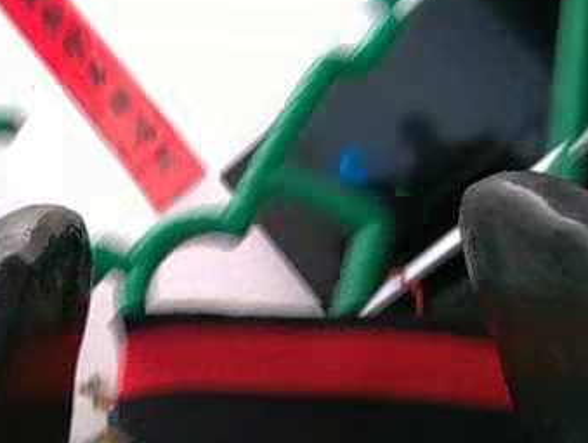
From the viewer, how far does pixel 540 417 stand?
85 mm

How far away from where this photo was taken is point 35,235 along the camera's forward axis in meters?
0.081

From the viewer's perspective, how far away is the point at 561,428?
80 millimetres

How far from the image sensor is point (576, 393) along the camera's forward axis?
76mm

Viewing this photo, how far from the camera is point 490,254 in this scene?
0.097 m

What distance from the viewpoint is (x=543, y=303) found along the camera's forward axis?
3.20 inches
